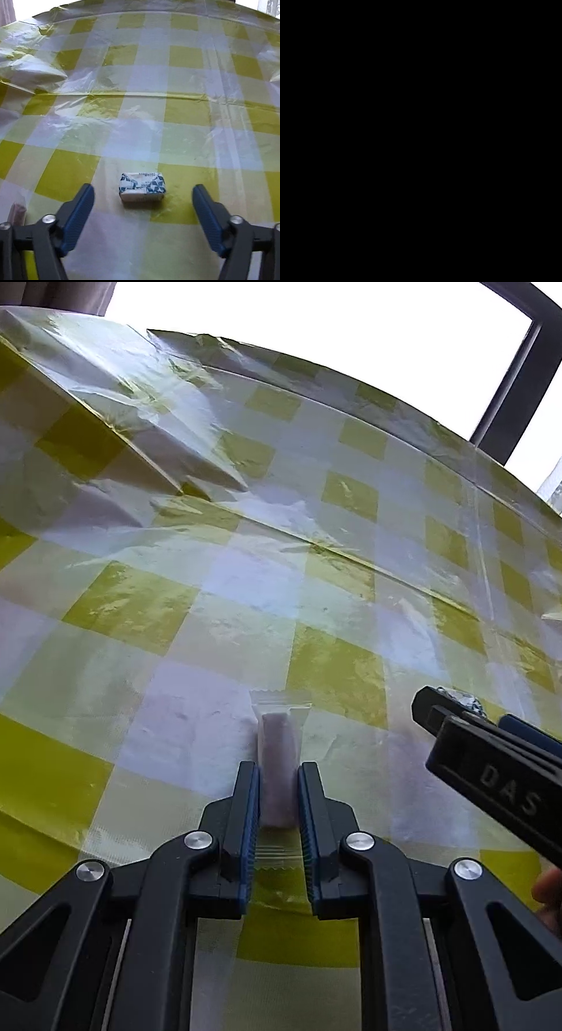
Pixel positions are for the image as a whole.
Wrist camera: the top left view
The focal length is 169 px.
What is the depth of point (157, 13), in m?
0.283
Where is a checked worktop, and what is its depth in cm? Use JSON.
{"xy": [196, 125], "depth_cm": 17.9}
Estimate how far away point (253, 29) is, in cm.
24.9
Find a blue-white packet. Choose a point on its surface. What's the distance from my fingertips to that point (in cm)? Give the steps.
Where the fingertips would meet: pixel (144, 189), depth: about 12.9 cm
Blue-white packet: pixel (142, 188), depth: about 12.0 cm
Forward = object depth - fingertip depth = 12.0 - 12.9 = -0.9 cm
Right of the fingertips: about -0.2 cm
Down from the fingertips: about -0.3 cm
Total distance = sqrt(forward^2 + right^2 + down^2) = sqrt((-0.9)^2 + (-0.2)^2 + (-0.3)^2) = 1.0 cm
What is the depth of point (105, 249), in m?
0.103
